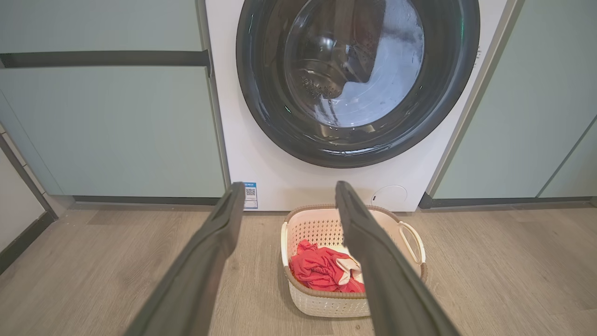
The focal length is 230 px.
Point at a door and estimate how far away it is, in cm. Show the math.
Pixel: (261, 116)
Edges: (239, 84), (465, 84)
Apparent size = 465 - 239 = 226 px
Actual size ≈ 48.1 cm
Distance = focal length · actual size / apparent size = 230 · 48.1 / 226 = 49.0 cm
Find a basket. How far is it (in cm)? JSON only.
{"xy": [322, 303], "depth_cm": 45.4}
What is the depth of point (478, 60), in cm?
49.5
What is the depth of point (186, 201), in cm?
74.8
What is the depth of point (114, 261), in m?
0.625
